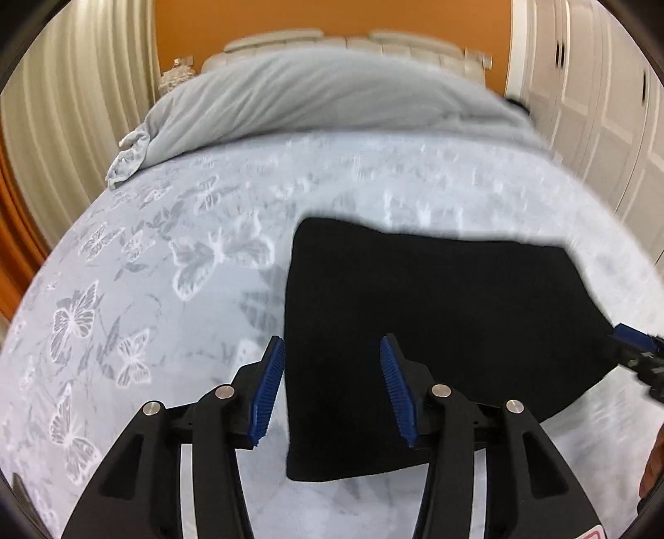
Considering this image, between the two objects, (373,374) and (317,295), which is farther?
(317,295)

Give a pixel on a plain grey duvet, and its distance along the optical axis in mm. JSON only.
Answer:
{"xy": [324, 95], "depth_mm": 557}

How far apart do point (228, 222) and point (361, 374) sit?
29.1 centimetres

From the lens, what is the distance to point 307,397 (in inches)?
6.19

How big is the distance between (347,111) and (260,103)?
0.24m

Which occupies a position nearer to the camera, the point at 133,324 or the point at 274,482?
the point at 274,482

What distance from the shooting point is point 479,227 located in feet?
1.09

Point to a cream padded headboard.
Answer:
(353, 42)

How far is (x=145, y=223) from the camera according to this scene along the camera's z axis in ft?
1.20

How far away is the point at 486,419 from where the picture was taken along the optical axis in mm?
65

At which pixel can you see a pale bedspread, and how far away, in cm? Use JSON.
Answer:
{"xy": [145, 290], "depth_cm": 26.0}

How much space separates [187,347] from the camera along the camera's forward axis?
212 mm

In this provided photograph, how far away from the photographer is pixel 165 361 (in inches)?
7.86

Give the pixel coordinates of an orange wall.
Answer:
(332, 16)

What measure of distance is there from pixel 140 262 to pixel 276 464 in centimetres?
32.3

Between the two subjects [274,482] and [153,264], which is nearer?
[274,482]

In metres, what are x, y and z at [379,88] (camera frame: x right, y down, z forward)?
(0.126, -0.522, 0.557)

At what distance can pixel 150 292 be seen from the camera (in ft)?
0.85

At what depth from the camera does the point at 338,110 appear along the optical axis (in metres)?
0.60

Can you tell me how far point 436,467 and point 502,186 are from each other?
0.57 metres

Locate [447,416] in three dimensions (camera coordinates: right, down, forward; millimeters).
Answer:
(34, 40, 63)
